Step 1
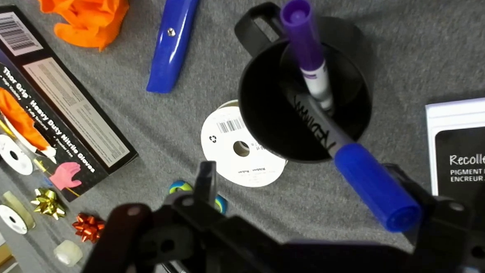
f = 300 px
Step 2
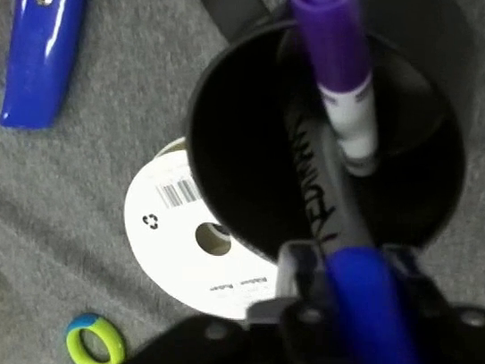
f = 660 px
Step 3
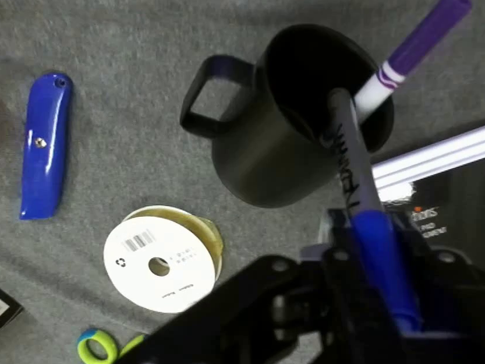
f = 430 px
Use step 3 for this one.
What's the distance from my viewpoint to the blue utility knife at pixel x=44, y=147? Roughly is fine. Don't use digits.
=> three hundred sixty-nine millimetres
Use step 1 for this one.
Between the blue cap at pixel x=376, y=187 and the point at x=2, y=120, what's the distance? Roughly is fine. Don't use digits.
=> four hundred ninety-six millimetres
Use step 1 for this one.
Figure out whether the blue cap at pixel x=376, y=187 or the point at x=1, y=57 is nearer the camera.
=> the blue cap at pixel x=376, y=187
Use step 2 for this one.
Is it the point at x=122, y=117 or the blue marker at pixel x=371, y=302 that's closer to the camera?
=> the blue marker at pixel x=371, y=302
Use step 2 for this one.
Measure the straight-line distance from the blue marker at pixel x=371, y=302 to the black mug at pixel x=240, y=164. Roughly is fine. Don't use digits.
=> ninety-three millimetres
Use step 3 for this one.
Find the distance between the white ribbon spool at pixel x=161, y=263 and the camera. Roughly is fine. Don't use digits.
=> four hundred two millimetres
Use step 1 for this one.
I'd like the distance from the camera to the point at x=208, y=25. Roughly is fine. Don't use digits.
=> three hundred two millimetres
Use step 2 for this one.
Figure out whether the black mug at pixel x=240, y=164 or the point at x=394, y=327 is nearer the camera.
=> the point at x=394, y=327
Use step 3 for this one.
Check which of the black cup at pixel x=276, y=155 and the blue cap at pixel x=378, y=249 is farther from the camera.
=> the black cup
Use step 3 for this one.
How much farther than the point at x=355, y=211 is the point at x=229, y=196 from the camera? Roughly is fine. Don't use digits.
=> two hundred three millimetres
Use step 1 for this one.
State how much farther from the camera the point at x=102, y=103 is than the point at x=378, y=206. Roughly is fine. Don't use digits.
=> two hundred eighty-eight millimetres
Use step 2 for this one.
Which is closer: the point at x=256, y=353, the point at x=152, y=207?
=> the point at x=256, y=353
